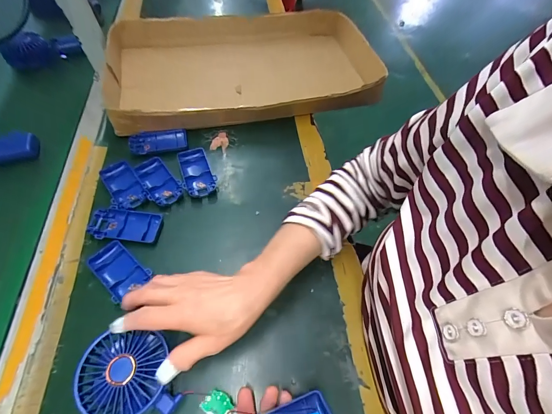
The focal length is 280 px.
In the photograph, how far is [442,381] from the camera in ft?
0.648

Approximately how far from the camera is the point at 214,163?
18.40 inches

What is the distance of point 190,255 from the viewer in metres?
0.391

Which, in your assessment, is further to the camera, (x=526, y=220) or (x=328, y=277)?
(x=328, y=277)

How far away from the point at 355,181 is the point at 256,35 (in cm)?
53.1

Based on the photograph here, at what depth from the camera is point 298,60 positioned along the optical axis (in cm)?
85.1

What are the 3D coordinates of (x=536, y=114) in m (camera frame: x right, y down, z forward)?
(0.157, -0.056, 0.172)

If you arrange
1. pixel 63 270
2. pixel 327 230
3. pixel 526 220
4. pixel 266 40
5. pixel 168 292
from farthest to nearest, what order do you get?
pixel 266 40 → pixel 63 270 → pixel 327 230 → pixel 168 292 → pixel 526 220

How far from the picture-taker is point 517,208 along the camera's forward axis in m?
0.178

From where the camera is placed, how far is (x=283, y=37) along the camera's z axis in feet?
2.386

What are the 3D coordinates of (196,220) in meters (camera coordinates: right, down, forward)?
(-0.119, 0.020, 0.427)

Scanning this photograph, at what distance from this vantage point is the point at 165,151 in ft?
1.544

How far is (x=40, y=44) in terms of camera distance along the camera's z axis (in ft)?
2.150

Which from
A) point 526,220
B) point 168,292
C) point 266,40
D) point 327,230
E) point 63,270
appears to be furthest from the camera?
point 266,40

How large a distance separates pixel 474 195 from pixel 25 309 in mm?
485

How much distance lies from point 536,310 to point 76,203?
1.736 feet

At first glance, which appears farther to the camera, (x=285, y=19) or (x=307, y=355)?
(x=285, y=19)

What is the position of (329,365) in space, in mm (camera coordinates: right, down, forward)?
(61, 180, 321)

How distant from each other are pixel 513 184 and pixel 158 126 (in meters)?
0.493

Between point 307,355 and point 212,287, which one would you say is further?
point 307,355

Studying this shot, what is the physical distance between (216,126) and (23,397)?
442 millimetres

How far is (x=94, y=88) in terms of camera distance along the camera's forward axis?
0.579 m

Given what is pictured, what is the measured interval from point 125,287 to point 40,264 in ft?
0.403
